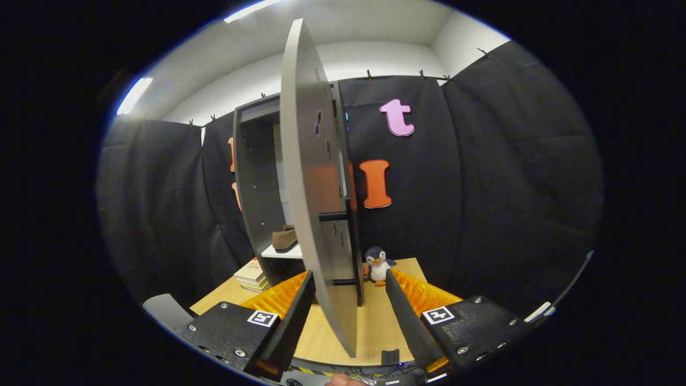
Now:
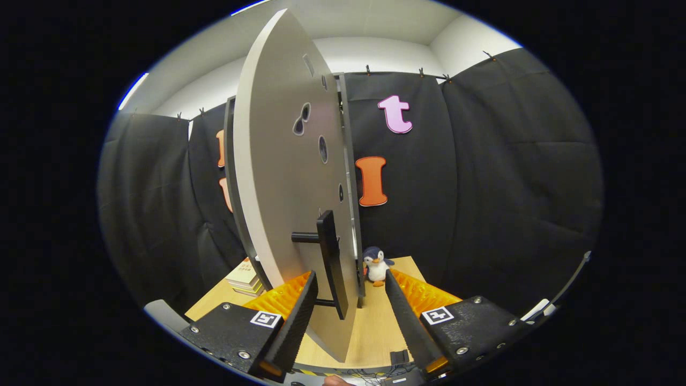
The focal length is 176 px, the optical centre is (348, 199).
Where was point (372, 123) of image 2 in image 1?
[374, 127]
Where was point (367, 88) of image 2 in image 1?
[369, 93]
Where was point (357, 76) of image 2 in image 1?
[358, 82]
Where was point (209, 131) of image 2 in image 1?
[221, 138]
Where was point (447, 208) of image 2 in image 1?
[452, 208]
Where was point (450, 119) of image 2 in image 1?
[452, 121]
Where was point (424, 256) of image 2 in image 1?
[428, 257]
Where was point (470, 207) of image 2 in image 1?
[474, 206]
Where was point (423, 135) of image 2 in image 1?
[426, 137]
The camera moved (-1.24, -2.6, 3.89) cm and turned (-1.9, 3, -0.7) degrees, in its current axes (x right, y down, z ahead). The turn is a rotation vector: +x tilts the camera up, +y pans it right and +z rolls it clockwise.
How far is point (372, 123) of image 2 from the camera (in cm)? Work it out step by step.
In image 1: (374, 127)
Lens distortion: too large to triangulate
Estimated depth ≈ 89.9 cm
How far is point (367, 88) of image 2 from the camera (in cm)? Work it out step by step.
In image 1: (369, 93)
Lens distortion: too large to triangulate
Estimated depth ≈ 85.8 cm
